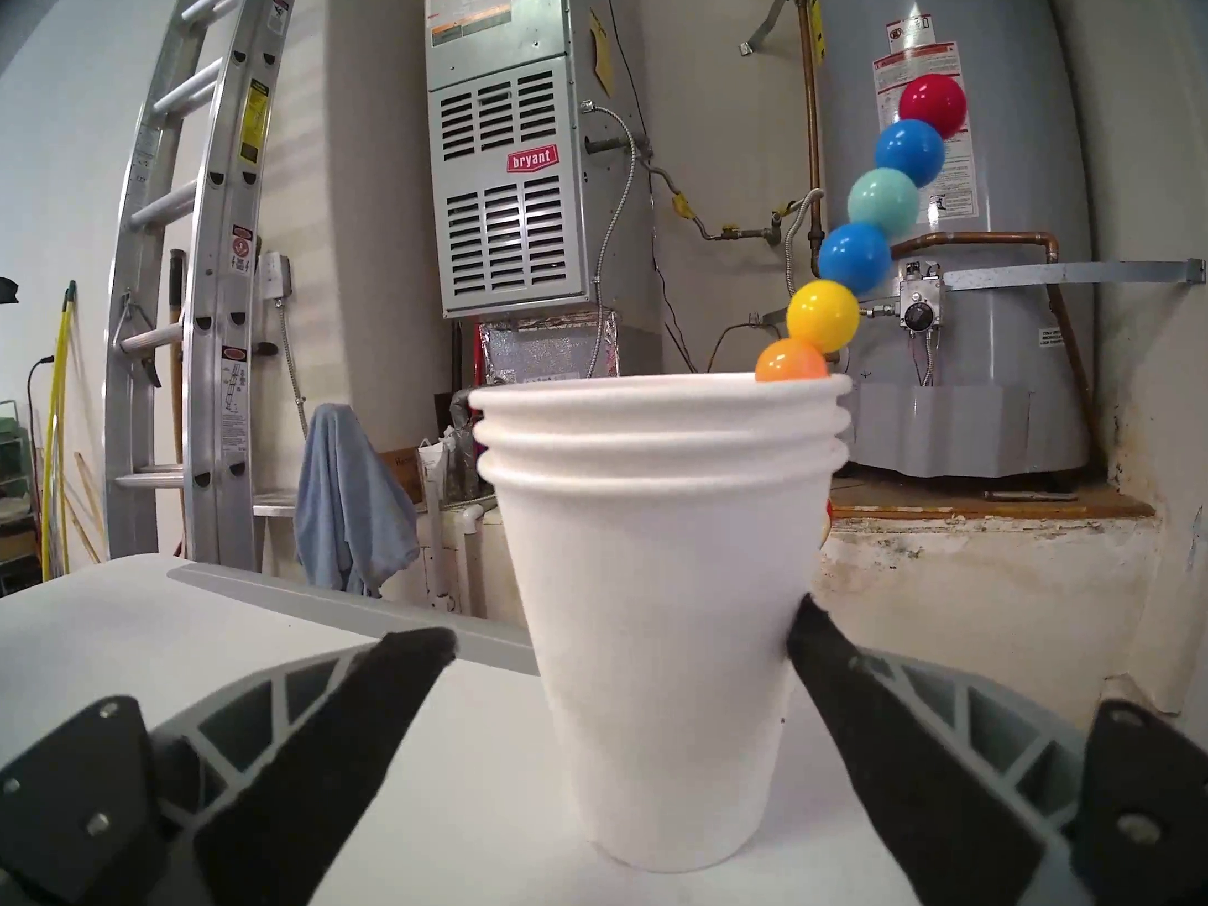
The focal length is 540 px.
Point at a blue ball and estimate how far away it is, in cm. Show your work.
Pixel: (855, 252)
Opposite edges: (841, 284), (871, 225)
Size in pixels = √((871 − 841)² + (284 − 225)²) = 66 px
Physical size ≈ 1.6 cm
Depth = focal length × physical size ÷ size in pixels = 540 × 1.6 ÷ 66 = 13.1 cm
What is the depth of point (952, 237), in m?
0.94
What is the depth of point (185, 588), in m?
0.34
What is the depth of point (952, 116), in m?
0.12
